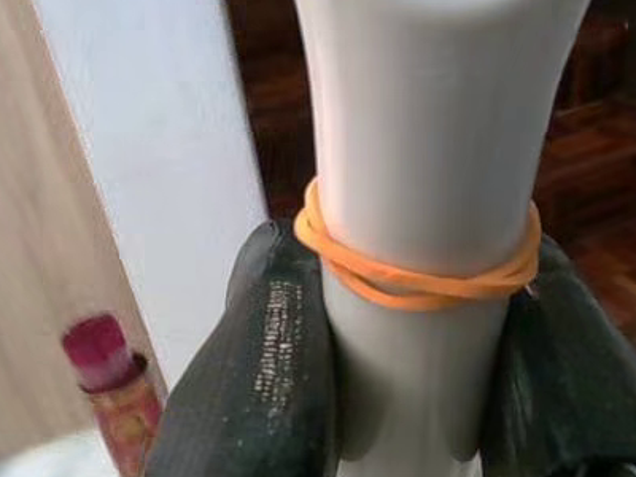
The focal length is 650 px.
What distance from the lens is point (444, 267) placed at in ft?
0.203

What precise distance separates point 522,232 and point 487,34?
0.022 meters

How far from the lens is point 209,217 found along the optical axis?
1.977 ft

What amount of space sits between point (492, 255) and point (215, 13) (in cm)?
50.0

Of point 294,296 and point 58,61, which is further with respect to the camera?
point 58,61

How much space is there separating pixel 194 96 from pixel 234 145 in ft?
0.184

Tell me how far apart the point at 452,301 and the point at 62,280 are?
1.105 metres

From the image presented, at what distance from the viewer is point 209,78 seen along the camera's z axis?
54.1 cm

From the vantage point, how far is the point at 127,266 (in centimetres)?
60.3

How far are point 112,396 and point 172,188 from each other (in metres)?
0.487

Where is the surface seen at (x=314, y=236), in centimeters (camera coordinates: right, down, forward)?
(0.0, 0.0, 6.5)

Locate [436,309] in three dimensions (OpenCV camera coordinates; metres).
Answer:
(0.012, 0.007, 0.063)

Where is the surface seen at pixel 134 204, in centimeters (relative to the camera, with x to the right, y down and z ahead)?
(-15.9, -3.0, 57.6)

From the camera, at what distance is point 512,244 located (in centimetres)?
6.3

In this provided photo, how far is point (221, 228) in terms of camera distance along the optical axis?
0.611m

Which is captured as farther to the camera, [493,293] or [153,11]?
[153,11]

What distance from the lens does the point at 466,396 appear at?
0.242ft

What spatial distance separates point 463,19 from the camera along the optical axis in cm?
6.8

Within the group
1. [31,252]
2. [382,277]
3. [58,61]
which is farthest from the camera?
[31,252]

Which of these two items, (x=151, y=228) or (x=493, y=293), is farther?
(x=151, y=228)

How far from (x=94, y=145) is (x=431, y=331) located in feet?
1.711

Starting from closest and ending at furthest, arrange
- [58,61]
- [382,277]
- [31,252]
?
[382,277] < [58,61] < [31,252]

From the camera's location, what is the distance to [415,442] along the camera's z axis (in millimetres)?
79
